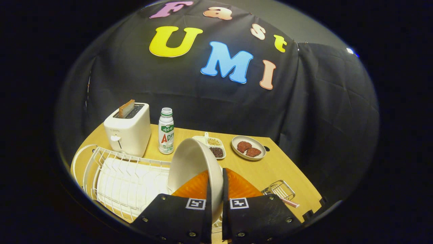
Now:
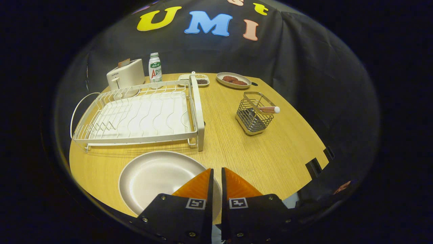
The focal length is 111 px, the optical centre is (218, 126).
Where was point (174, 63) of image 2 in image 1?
[184, 113]
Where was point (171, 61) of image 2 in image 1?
[181, 109]
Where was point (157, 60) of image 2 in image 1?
[170, 122]
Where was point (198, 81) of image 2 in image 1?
[214, 151]
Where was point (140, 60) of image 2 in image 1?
[147, 108]
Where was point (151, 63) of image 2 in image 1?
[162, 124]
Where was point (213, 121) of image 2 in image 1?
hidden
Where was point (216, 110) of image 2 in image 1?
hidden
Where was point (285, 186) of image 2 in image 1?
out of view
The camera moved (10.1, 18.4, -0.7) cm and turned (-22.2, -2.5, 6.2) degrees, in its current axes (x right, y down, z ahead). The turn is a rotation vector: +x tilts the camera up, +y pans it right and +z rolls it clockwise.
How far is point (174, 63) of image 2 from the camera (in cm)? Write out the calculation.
Same point in image 1: (184, 113)
Lens distortion: too large to triangulate
Estimated depth ~ 65.2 cm
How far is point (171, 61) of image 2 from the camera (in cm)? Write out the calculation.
Same point in image 1: (181, 109)
Lens distortion: too large to triangulate
Estimated depth ~ 62.8 cm
